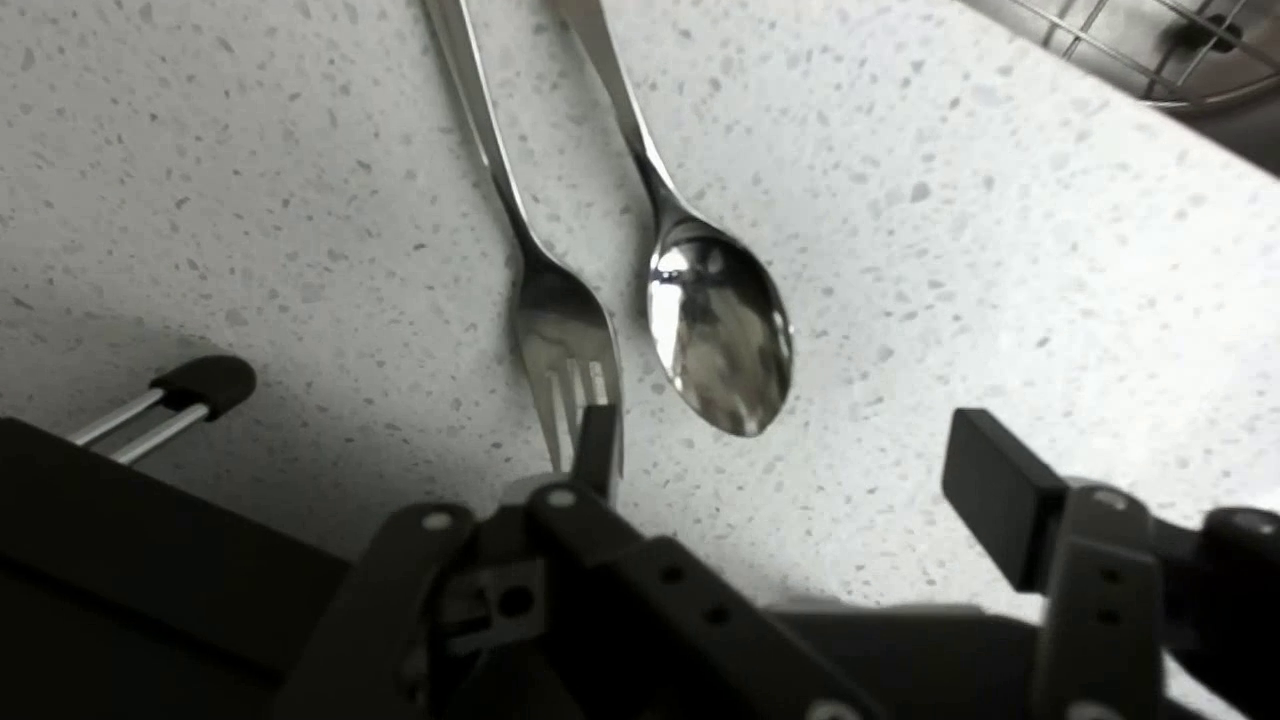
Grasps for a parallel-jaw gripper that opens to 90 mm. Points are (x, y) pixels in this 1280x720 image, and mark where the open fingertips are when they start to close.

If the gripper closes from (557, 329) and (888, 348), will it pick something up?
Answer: Yes

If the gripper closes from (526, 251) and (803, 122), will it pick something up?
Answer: No

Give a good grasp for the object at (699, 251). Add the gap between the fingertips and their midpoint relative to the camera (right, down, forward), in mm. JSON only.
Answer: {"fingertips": [[618, 353], [831, 294]], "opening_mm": 55, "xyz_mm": [19, -10, 183]}

